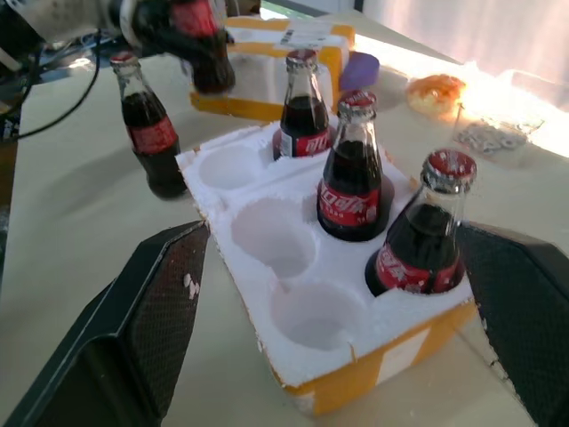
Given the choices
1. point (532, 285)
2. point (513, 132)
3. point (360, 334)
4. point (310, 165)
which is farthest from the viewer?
point (513, 132)

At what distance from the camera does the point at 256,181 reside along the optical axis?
1.082 ft

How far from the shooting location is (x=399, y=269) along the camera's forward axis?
24.1 centimetres

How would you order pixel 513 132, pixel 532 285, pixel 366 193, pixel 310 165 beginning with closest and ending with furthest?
pixel 532 285, pixel 366 193, pixel 310 165, pixel 513 132

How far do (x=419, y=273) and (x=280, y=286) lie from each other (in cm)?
9.6

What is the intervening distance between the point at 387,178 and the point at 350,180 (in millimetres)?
52

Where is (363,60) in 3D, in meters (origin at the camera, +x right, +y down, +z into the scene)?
(0.138, -0.254, 0.580)

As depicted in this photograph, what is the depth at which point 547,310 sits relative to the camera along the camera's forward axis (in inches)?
2.54

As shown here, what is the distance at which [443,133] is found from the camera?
1.691 feet

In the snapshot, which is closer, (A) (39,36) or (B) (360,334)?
(B) (360,334)

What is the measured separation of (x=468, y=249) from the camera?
0.311 feet

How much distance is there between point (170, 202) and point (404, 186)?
295 mm

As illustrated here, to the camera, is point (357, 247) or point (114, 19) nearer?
point (357, 247)

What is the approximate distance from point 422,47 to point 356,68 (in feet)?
0.849

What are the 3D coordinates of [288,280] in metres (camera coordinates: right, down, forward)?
(0.007, 0.053, 0.280)

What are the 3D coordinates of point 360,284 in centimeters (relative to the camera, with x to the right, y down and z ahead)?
(6.3, 5.6, 27.7)

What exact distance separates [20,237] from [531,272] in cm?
52.8

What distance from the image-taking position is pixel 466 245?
0.316 ft

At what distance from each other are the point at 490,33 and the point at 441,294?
0.804 m

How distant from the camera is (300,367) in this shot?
0.677 feet

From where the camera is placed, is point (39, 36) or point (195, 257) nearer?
point (195, 257)

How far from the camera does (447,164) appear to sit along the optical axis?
0.197 meters

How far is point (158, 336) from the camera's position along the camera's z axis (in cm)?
6.7
